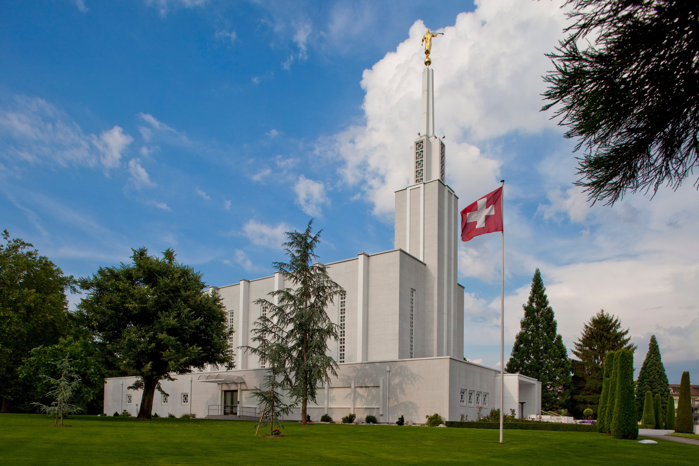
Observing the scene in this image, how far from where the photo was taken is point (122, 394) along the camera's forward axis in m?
55.4

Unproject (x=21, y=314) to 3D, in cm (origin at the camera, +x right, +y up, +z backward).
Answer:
(-2877, -719, -4156)

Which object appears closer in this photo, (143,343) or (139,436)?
(139,436)

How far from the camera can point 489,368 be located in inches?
1591

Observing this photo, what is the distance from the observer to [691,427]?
39.6m

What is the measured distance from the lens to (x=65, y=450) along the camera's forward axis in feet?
47.0

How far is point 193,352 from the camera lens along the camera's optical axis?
31.9 metres

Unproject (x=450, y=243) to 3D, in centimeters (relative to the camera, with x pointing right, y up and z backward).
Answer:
(1010, -104, -4728)

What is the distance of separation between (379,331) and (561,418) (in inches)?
630

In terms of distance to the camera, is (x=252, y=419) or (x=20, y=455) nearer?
(x=20, y=455)

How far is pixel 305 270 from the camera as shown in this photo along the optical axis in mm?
31922

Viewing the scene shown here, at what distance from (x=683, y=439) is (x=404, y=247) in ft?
86.8

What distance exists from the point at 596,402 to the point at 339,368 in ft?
106

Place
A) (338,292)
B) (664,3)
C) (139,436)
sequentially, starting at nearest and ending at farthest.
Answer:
(664,3)
(139,436)
(338,292)

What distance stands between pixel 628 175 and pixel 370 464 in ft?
34.0

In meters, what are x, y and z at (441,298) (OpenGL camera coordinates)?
(8.73, -6.25, -44.91)

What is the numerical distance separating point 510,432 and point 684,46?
22.9 m

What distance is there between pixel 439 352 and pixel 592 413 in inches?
780

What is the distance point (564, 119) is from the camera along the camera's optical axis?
7.58 m

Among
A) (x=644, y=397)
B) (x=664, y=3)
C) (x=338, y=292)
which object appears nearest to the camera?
(x=664, y=3)

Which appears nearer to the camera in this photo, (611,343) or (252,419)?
(252,419)

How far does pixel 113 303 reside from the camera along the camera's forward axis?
3200cm

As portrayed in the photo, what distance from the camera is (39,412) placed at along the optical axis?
177 ft
